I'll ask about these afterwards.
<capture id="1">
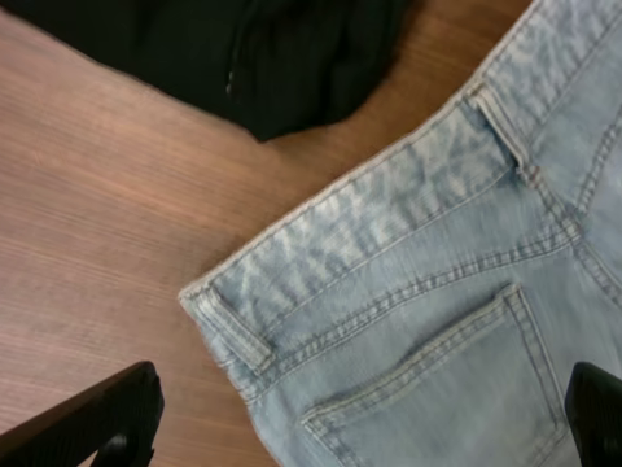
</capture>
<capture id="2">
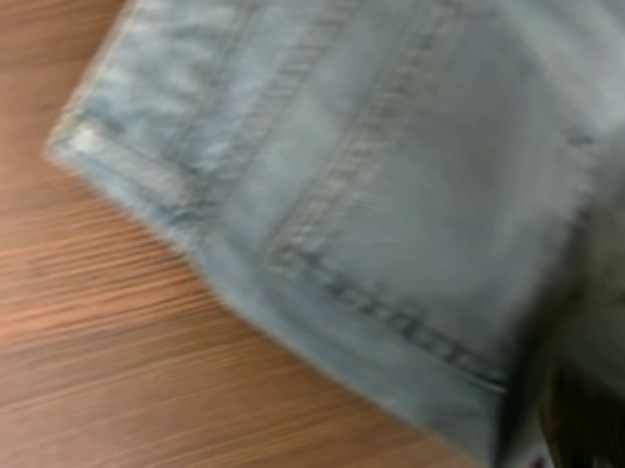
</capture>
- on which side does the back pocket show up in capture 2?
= right
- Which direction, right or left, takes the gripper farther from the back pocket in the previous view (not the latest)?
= left
